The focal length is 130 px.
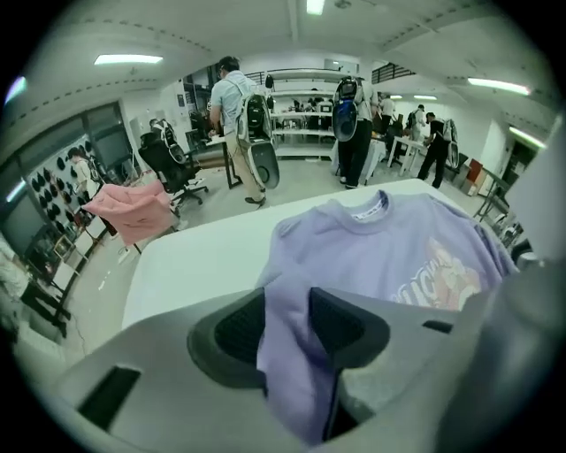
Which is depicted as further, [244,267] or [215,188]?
[215,188]

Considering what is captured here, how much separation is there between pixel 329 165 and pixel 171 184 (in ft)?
9.040

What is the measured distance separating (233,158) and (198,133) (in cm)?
459.5

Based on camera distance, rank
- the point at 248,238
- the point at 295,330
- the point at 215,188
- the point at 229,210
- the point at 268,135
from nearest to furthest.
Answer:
the point at 295,330
the point at 248,238
the point at 268,135
the point at 229,210
the point at 215,188

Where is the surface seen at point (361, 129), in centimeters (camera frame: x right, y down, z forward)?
(84.5, -104.7, 118.5)

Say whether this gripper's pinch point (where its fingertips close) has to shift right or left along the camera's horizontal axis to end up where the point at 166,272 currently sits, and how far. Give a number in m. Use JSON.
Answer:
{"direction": "left", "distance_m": 0.182}

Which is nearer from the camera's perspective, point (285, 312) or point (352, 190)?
point (285, 312)

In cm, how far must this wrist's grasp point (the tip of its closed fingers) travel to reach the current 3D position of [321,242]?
7.0

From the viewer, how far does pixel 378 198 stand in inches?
8.35

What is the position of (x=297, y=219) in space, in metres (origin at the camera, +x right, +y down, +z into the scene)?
(0.015, -0.004, 0.160)

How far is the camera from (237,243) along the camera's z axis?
0.188m

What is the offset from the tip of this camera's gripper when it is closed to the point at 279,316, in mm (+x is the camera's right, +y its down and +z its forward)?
(-14, 39, 7)

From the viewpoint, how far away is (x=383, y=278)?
0.435ft

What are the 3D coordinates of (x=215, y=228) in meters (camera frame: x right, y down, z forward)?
(-0.121, 0.009, 0.215)

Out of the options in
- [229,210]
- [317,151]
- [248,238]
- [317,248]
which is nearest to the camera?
[317,248]

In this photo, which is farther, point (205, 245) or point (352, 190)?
point (352, 190)

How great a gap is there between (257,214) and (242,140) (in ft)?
3.283

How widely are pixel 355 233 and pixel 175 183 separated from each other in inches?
77.57

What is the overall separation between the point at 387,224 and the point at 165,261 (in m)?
0.355

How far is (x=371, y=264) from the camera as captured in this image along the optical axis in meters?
0.147

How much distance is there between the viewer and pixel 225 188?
6.700 ft

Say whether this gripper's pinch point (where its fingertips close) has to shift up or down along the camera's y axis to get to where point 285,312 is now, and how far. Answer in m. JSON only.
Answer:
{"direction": "down", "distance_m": 0.035}

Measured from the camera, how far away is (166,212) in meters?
1.050

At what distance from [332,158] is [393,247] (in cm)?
223.3

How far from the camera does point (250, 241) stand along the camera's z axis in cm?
19.0

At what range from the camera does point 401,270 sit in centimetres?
13.5

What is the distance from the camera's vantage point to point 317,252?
6.19 inches
